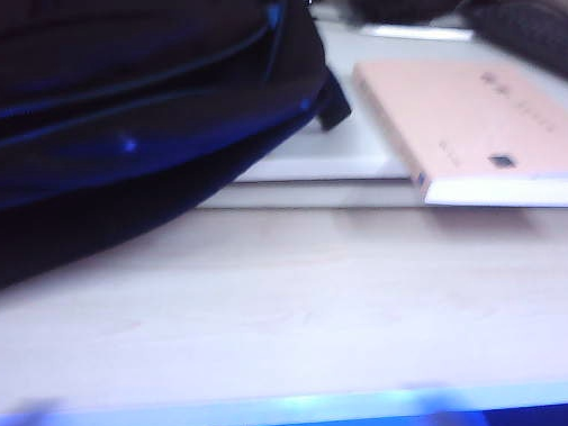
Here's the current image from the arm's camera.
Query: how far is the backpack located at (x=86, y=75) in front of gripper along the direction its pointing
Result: 17.5 cm.
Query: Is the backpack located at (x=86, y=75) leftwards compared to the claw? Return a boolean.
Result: True
